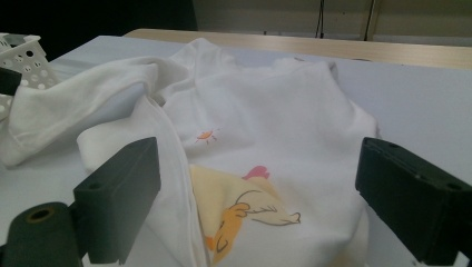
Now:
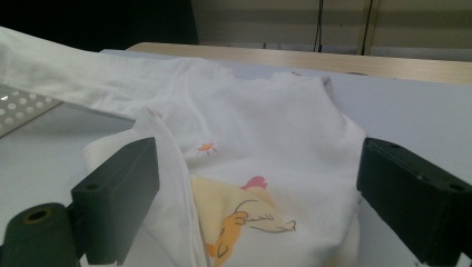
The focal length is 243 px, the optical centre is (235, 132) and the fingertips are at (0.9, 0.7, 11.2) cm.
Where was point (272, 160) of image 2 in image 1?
[274, 149]
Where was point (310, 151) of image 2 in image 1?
[315, 140]
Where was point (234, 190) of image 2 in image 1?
[235, 180]
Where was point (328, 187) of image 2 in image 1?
[335, 177]
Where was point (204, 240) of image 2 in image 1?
[203, 233]
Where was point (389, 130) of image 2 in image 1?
[396, 117]
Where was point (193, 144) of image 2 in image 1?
[192, 132]
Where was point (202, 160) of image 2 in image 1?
[201, 149]
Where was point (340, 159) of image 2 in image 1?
[347, 148]
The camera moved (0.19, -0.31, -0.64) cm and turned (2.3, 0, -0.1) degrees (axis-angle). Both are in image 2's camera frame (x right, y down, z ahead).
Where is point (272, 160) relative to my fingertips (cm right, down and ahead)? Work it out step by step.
Match in image 1: (274, 149)
Lens distortion: small
With the camera's turn undone = (274, 149) rotated by (-2.3, 0, 0.1) degrees = (274, 159)
Shift in x = 274 - 272 = 2 px, too small to triangulate
Depth by eye: about 20.5 cm
Right of the camera = (x - centre x) * depth / focal length = (272 - 235) * 20.5 / 243 = 3.1 cm
Down from the camera = (y - centre y) * depth / focal length = (160 - 132) * 20.5 / 243 = 2.4 cm
Offset = (right, down, depth) - fingertips = (3.1, 2.4, 20.5) - (0.9, 0.7, 11.2) = (2.2, 1.7, 9.3) cm
Between the fingers? no
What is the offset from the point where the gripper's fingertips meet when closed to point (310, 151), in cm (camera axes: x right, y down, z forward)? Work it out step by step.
Match in image 1: (315, 140)
Lens distortion: small
With the camera's turn undone = (315, 140) rotated by (-2.3, 0, 0.1) degrees = (315, 150)
Shift in x = 315 - 310 = 5 px, too small to triangulate
Depth by eye: about 18.8 cm
Right of the camera = (x - centre x) * depth / focal length = (310 - 235) * 18.8 / 243 = 5.8 cm
Down from the camera = (y - centre y) * depth / focal length = (151 - 132) * 18.8 / 243 = 1.5 cm
Offset = (right, down, depth) - fingertips = (5.8, 1.5, 18.8) - (0.9, 0.7, 11.2) = (4.9, 0.8, 7.6) cm
Between the fingers? no
